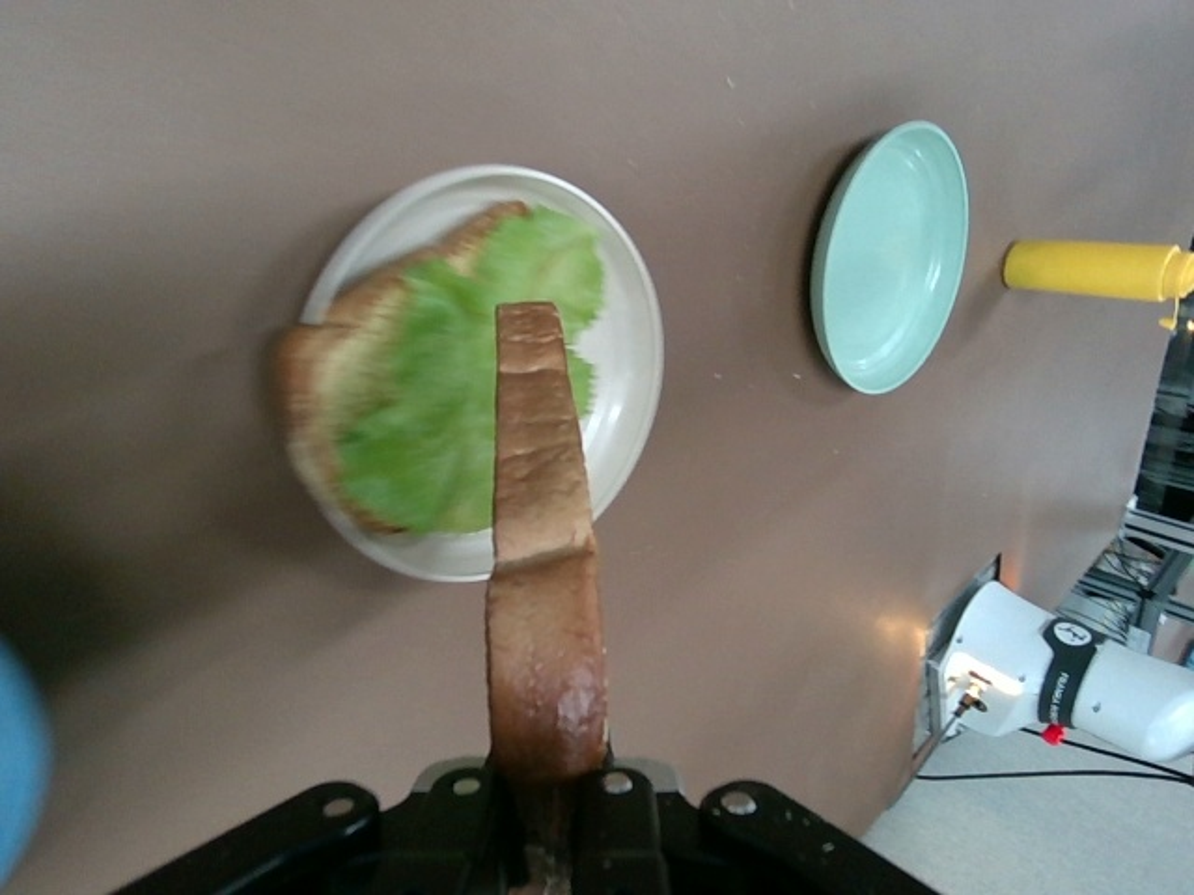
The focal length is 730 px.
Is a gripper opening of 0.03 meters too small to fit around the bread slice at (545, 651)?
no
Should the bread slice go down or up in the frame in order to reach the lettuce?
up
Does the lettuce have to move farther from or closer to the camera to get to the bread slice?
closer
